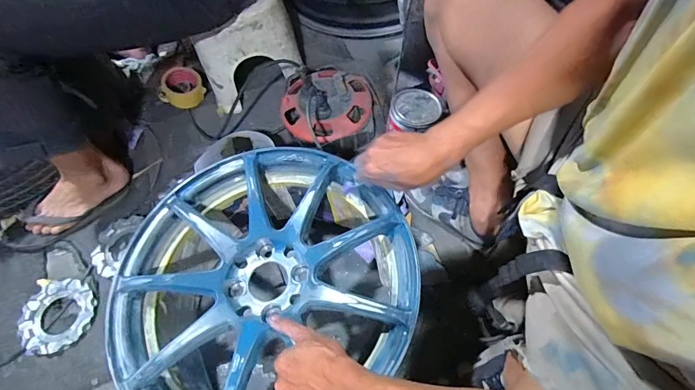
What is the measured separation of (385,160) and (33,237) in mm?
780

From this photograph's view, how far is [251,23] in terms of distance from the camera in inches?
30.02

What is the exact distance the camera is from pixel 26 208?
79.0 cm

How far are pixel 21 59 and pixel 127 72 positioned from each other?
1.713 ft

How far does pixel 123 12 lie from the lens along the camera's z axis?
573mm

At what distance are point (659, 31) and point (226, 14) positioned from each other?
26.09 inches

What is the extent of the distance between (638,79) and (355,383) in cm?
35.7

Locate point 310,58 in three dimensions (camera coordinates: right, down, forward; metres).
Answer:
(-0.102, -0.374, 1.002)

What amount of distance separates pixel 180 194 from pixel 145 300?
0.168 metres

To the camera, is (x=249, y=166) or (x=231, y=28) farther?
(x=231, y=28)

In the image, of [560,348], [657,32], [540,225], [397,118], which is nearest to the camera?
[657,32]

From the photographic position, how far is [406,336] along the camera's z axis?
454mm

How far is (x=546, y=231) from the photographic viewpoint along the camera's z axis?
38.9 cm

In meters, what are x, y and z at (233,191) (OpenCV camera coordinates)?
(-0.198, -0.006, 0.635)

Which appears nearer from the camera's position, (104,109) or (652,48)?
(652,48)

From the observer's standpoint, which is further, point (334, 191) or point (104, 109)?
point (104, 109)

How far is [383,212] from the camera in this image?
1.841 ft

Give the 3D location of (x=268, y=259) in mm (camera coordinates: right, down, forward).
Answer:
(-121, 98, 563)

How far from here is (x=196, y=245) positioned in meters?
0.647

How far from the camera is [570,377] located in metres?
0.321

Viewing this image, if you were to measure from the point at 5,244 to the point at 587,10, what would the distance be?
1077 millimetres

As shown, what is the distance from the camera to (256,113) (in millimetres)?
904

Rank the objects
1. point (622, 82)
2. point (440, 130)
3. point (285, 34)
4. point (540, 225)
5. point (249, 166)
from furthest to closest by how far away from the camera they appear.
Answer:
point (285, 34)
point (249, 166)
point (440, 130)
point (540, 225)
point (622, 82)
